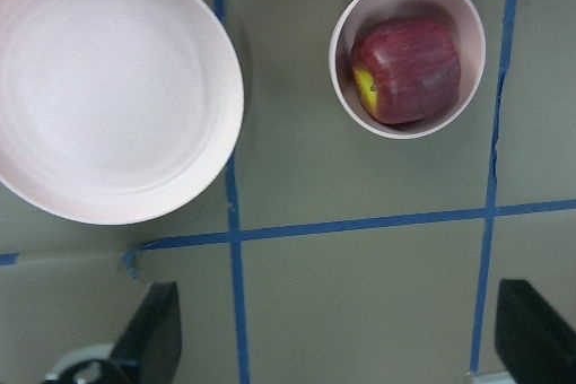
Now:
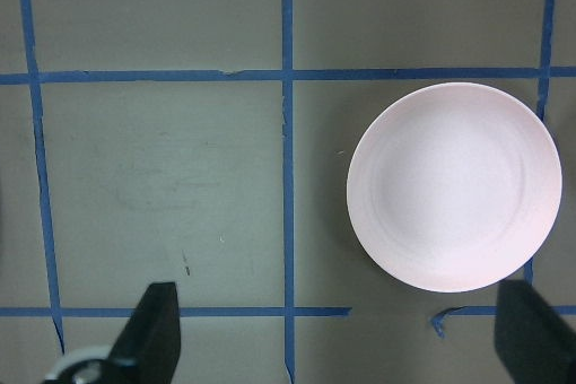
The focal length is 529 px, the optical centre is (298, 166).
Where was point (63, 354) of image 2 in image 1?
out of view
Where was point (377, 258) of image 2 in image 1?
[21, 190]
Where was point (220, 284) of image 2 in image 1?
out of view
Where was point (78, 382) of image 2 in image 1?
on the gripper
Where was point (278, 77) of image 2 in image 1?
out of view
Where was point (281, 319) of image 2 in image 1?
out of view
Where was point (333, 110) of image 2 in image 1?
out of view
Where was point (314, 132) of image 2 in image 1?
out of view
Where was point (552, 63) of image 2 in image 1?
out of view
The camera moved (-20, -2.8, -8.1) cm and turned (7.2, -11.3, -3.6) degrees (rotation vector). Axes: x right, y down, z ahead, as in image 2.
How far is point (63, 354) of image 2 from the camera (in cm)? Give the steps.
Match in image 1: out of view, so can't triangulate
Depth by eye ≈ 54.6 cm
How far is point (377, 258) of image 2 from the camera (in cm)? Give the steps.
Match in image 1: (21, 190)
Lens distortion: small
Without the rotation = (21, 190) rotated by (-7.2, 11.3, 3.6) degrees = (138, 240)
Parallax in x = 138 - 377 = -239 px
Pixels from centre = 138 - 298 = -160 px
Depth = (focal length · move right - pixels from centre · move ahead) / parallax = (529 · (-20) - (-160) · (-8.1)) / (-239) = (-10580 - 1296) / (-239) = -11876 / (-239) = 49.7 cm
